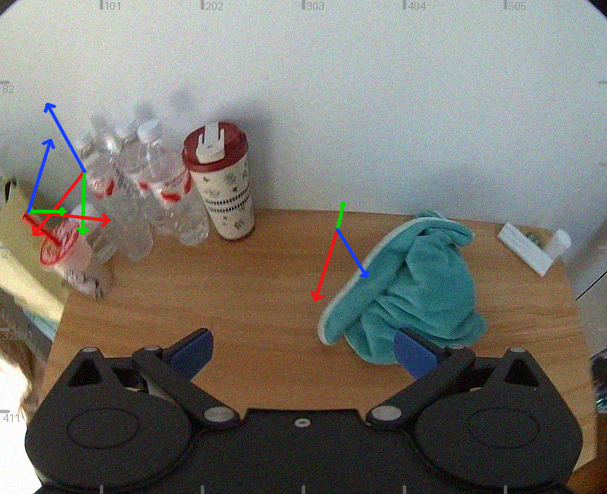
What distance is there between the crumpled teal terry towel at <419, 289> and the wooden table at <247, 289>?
The crumpled teal terry towel at <419, 289> and the wooden table at <247, 289> are 241 millimeters apart.

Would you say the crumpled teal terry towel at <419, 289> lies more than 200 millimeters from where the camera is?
yep

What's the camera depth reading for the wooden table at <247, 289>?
Looking through the camera, the wooden table at <247, 289> is about 413 millimeters away.

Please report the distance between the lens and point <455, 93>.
Seen from the camera, point <455, 93> lies at a depth of 297 millimeters.

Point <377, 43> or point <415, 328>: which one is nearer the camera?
Between point <377, 43> and point <415, 328>, the one more in the foreground is point <377, 43>.

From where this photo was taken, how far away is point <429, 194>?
The camera is separated from point <429, 194> by 451 millimeters.

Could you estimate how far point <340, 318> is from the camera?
The depth of point <340, 318> is 340 millimeters.

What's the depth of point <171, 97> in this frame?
From where the picture was taken, point <171, 97> is about 325 millimeters away.

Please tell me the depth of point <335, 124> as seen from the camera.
The distance between the lens and point <335, 124> is 362 millimeters.

